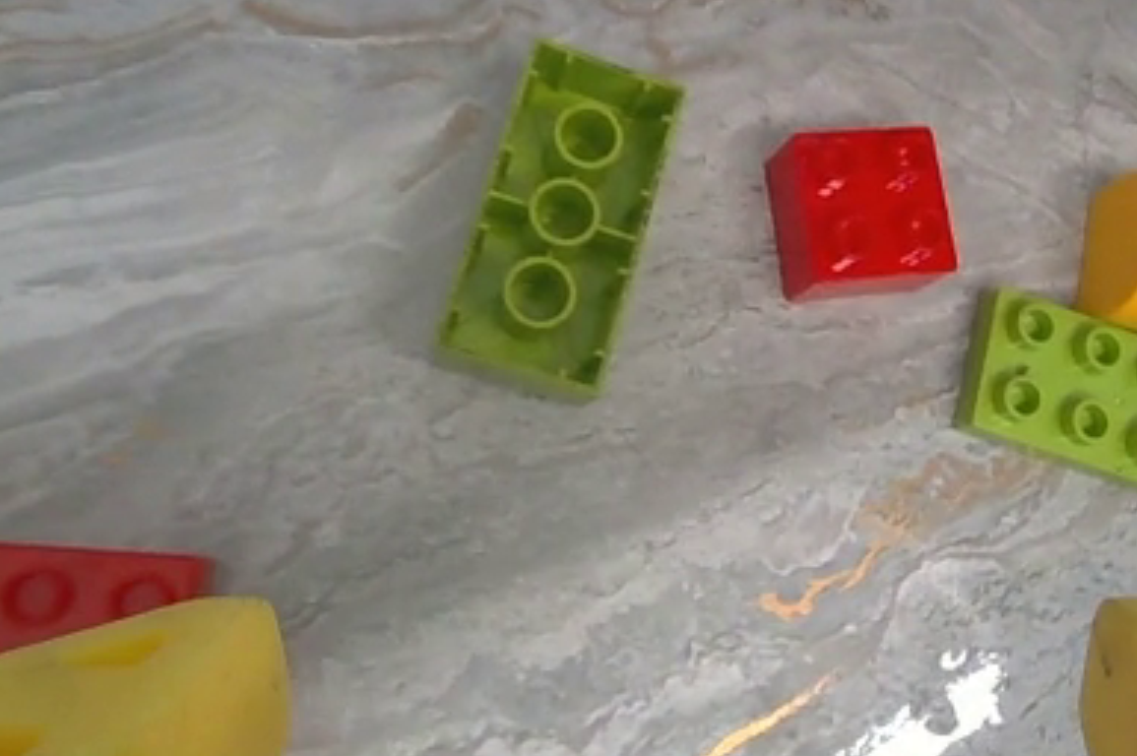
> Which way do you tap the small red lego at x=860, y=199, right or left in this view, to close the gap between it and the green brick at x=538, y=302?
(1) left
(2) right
(1)
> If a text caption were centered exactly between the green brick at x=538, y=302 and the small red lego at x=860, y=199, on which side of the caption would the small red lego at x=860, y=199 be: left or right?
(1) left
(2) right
(2)
